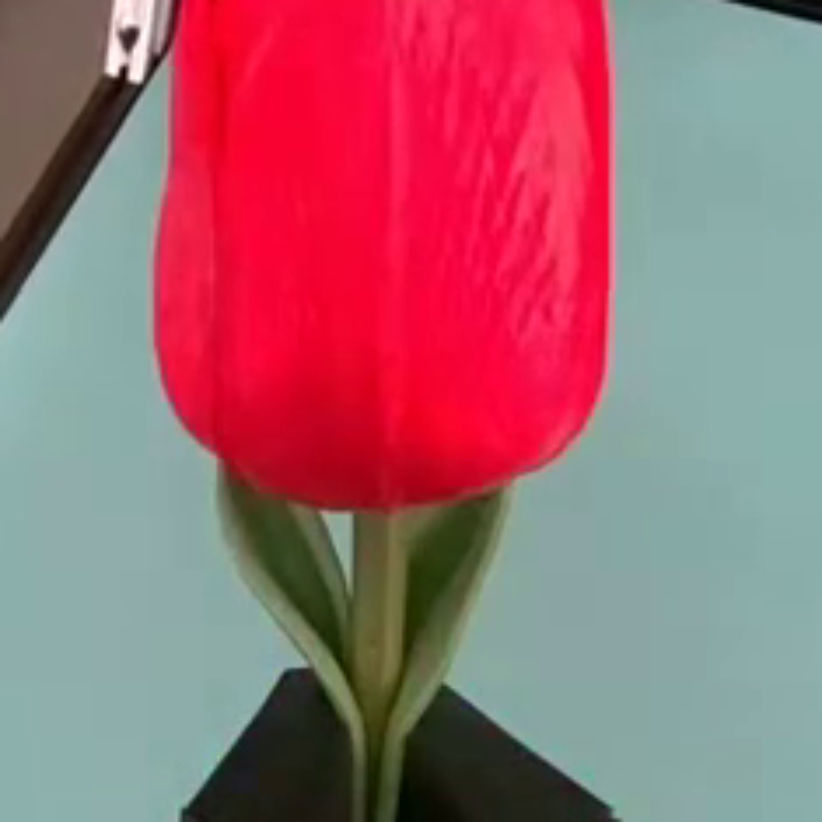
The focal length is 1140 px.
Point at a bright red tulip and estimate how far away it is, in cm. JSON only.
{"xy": [386, 176], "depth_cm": 7.9}
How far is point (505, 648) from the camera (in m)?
0.394
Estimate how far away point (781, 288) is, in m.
0.427
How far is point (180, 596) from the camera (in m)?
0.416
